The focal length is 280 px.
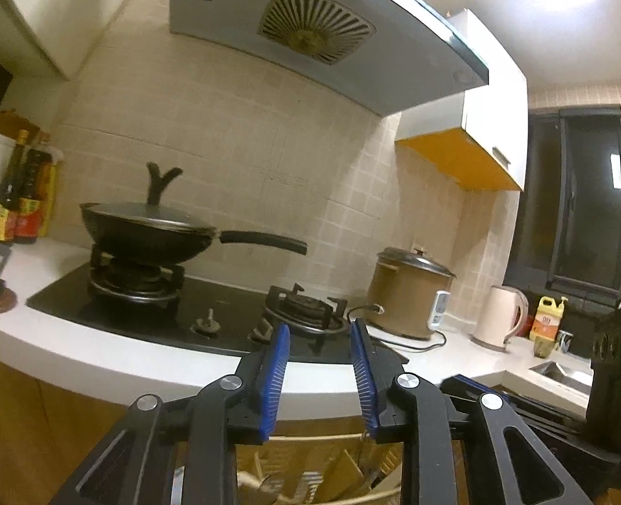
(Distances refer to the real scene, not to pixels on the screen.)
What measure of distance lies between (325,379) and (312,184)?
0.69 meters

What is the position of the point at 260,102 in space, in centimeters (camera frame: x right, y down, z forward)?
(-16.8, -49.6, 82.3)

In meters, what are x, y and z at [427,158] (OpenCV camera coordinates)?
(0.509, -0.417, 1.108)

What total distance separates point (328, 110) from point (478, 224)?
875 mm

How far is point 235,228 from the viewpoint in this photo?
0.86 metres

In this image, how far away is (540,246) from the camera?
1.13 meters

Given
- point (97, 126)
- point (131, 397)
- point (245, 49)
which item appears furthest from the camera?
point (245, 49)

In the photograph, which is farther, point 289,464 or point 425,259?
point 425,259

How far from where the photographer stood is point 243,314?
58.0cm

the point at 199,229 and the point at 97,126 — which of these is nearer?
the point at 199,229

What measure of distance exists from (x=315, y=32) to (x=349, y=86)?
29.6cm

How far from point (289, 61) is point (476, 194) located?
3.499ft

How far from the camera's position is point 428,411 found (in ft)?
0.20

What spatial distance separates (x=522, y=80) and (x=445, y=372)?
145.4 centimetres

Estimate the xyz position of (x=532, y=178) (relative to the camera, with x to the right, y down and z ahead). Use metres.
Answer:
(1.331, -0.461, 1.255)

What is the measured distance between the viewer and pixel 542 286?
104.0cm

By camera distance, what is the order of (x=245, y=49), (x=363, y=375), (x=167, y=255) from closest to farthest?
(x=363, y=375)
(x=167, y=255)
(x=245, y=49)

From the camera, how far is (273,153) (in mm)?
872

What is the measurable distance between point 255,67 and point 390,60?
44.6 cm

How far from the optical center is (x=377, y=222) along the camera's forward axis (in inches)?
42.30

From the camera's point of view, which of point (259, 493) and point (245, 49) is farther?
point (245, 49)

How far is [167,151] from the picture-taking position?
28.91 inches

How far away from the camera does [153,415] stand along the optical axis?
0.190ft
